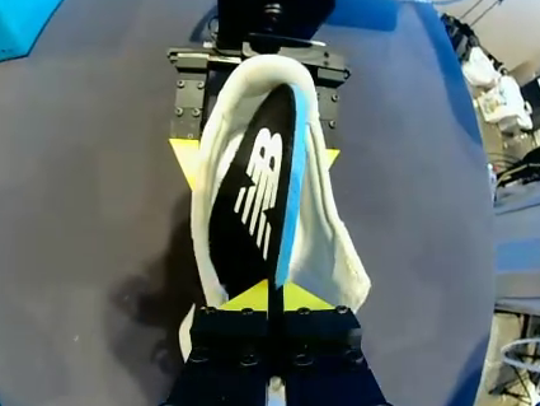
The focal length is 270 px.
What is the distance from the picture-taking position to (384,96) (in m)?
0.27

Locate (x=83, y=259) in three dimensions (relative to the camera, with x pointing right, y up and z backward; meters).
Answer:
(-0.156, -0.051, -0.183)

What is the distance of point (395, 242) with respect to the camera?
242mm

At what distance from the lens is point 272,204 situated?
113 millimetres

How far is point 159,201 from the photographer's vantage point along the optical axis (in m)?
0.21

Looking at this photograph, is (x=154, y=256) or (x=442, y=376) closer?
(x=154, y=256)

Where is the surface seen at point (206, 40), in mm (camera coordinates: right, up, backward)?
(-69, 169, -239)

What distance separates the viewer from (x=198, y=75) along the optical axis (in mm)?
166

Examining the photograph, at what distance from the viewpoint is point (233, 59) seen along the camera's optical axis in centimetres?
16.6

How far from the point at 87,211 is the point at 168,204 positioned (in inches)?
2.97

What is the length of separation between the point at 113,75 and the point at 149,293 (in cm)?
20.6

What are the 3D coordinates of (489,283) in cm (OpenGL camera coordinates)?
(29.6, -11.9, -26.4)

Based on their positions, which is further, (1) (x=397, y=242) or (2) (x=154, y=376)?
(1) (x=397, y=242)

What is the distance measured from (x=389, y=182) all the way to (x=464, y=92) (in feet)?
0.82

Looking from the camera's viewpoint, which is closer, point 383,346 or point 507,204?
point 383,346

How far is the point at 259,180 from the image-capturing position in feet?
0.39

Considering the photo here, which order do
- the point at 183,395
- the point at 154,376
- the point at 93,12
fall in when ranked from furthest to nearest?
1. the point at 93,12
2. the point at 154,376
3. the point at 183,395

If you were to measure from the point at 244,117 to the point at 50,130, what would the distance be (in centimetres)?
21.3

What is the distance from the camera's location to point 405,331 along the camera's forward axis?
0.748 feet

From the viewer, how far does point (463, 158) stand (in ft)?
0.94

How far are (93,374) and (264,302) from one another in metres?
0.21

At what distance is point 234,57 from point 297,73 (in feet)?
0.26

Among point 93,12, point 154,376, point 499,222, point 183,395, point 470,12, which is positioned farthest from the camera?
point 470,12
